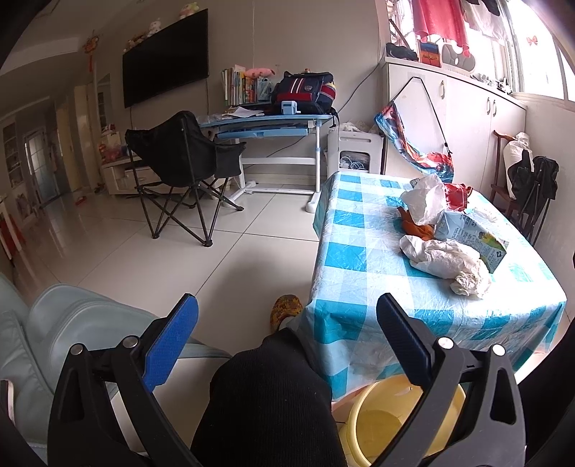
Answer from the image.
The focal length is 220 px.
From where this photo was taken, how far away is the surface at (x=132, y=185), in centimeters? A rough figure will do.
Approx. 178cm
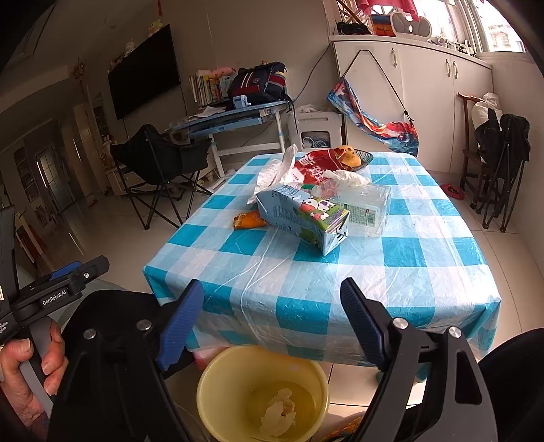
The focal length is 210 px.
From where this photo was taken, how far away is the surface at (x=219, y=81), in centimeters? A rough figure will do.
Approx. 131cm
